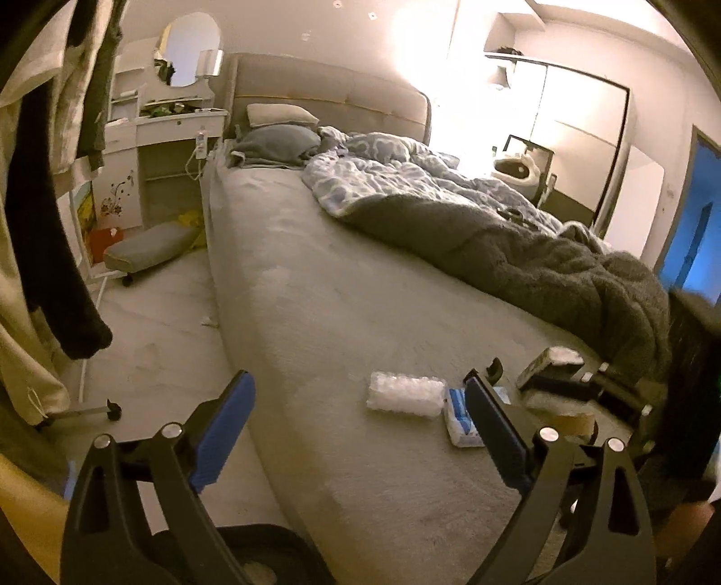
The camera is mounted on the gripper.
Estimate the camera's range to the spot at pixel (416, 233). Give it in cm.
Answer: About 46 cm.
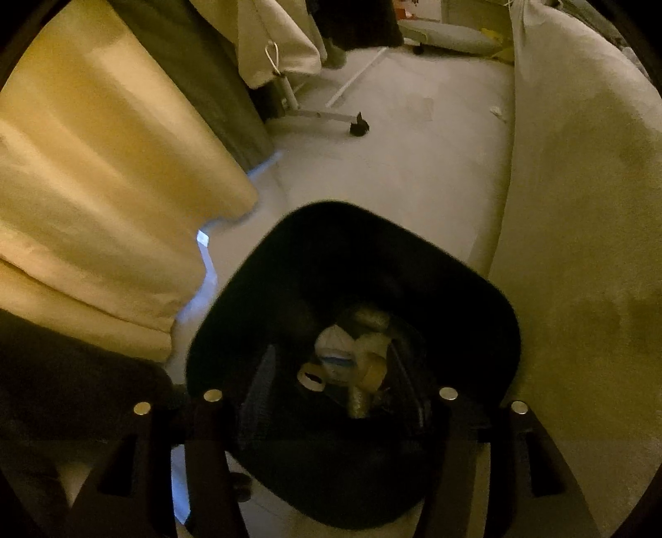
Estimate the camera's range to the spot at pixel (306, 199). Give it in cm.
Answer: About 55 cm.
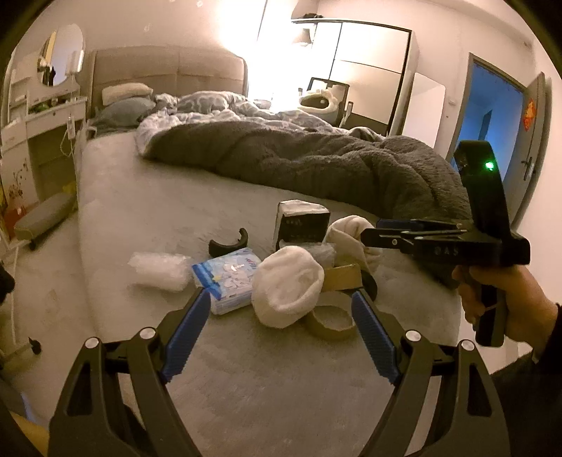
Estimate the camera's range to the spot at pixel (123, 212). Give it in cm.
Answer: About 27 cm.
